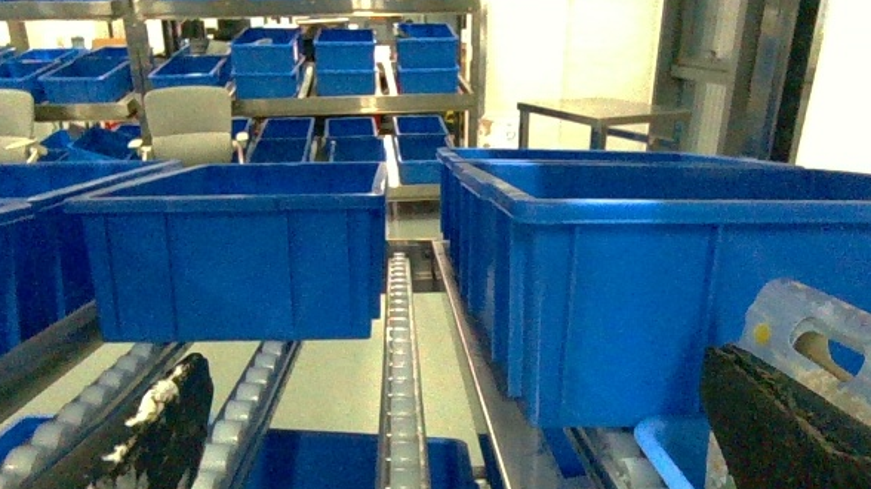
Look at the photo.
Query: How far are the fingers' ends from the large blue bin @ 606,271?
Result: about 33.6 cm
